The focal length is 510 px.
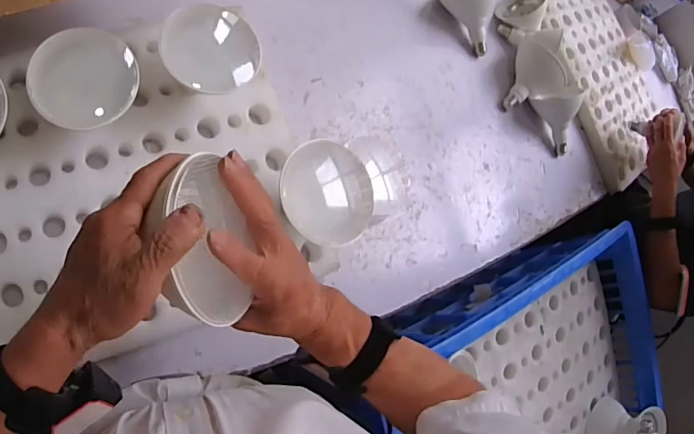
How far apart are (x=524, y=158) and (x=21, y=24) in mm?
844

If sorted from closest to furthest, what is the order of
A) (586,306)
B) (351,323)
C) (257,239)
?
(257,239)
(351,323)
(586,306)

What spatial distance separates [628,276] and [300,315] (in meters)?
0.77

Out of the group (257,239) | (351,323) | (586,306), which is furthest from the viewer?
(586,306)

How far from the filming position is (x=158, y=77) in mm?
574

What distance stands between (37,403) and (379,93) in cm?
64.2

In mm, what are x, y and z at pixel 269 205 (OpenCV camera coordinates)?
(-55, -8, 358)

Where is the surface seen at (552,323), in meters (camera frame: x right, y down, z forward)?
(0.362, 0.189, 0.826)

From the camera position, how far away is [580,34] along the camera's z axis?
103.8 cm

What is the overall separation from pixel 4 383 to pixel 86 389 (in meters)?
0.06

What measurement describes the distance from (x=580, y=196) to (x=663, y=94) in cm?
63.9

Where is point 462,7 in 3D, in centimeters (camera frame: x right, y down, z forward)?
(22.3, -37.0, 86.1)

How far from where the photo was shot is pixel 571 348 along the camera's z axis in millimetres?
842

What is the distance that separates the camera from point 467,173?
0.82 metres

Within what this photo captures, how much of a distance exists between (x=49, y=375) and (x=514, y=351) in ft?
2.29

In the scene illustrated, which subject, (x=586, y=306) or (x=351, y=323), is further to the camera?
(x=586, y=306)

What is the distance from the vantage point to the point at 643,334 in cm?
88.2

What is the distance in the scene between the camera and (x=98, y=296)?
25.2 centimetres

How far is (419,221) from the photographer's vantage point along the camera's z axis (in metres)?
0.76

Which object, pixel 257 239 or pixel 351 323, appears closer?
pixel 257 239

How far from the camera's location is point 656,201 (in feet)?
2.88

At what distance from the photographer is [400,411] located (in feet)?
1.36
